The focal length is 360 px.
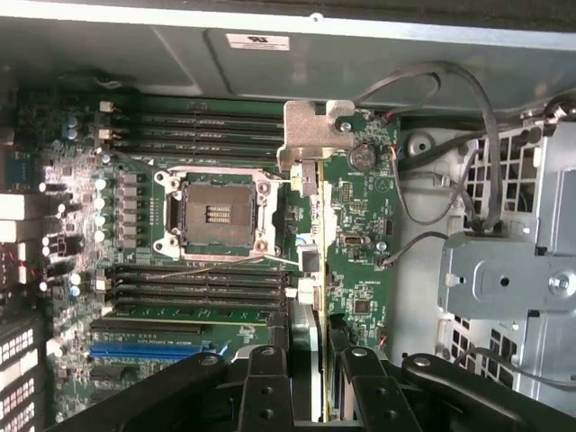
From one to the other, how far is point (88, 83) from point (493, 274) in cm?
30.8

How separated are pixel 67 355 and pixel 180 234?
0.14 metres

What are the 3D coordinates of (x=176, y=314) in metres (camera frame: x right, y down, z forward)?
(-0.087, 0.075, 0.280)

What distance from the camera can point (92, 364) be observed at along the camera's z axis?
29.5 cm

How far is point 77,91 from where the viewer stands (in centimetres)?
27.5

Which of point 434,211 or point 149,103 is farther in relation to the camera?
point 434,211

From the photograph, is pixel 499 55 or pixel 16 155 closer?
pixel 499 55

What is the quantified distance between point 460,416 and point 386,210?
213mm

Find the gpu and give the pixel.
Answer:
(310,261)

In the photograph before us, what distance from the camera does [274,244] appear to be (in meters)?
0.28

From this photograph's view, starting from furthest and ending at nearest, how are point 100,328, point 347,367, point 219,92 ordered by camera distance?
point 100,328
point 219,92
point 347,367

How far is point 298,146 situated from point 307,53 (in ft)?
0.29

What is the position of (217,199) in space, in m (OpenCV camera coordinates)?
(-0.056, -0.017, 0.284)

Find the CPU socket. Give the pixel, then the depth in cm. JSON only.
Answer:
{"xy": [217, 215], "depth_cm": 28.5}

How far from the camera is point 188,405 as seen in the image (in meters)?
0.09

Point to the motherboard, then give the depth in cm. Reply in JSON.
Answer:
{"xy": [360, 226], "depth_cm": 29.1}

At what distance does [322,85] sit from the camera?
24.1cm

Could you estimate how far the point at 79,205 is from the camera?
0.28 metres

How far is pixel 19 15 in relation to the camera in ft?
0.43

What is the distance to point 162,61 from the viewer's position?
0.715ft
